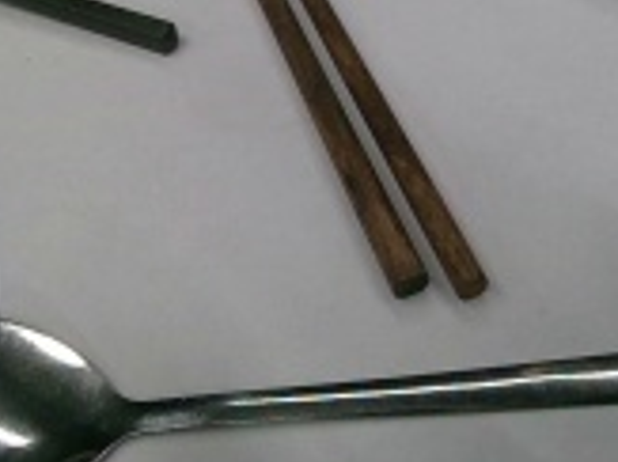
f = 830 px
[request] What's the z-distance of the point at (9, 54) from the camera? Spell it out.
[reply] twenty centimetres
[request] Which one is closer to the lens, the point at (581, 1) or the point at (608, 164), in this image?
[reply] the point at (608, 164)
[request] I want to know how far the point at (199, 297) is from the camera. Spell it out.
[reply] fifteen centimetres
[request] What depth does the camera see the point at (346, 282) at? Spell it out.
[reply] fifteen centimetres
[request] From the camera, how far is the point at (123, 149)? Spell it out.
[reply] eighteen centimetres
